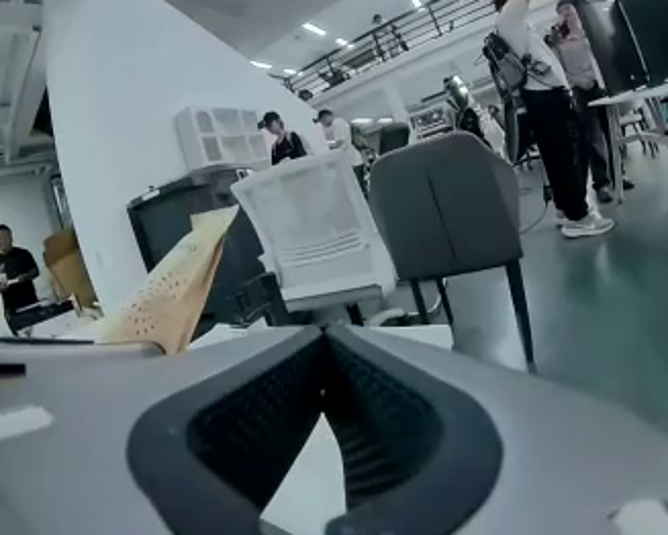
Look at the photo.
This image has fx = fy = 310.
How far does the camera sit from the spot at (160, 82)? Report lengths in feet. A rough figure will do. Return JSON. -> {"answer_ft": 7}
How far does the camera sit from the spot at (495, 184)? Report lengths in feet. A rough figure will do. Return JSON. -> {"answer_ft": 2}
How far does the camera sit from the spot at (39, 111)? Report lengths in feet. A rough figure will do. Return JSON. -> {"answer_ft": 7}
How far does the camera sit from the spot at (111, 90)? Report lengths in feet. A rough figure will do. Return JSON. -> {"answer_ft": 6}
How far does the camera sit from the spot at (225, 62)? Report lengths in feet. A rough figure will do. Return JSON. -> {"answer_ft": 10}
How far does the camera sit from the spot at (397, 107)? Report lengths in feet. A rough figure will do. Return JSON. -> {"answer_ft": 17}
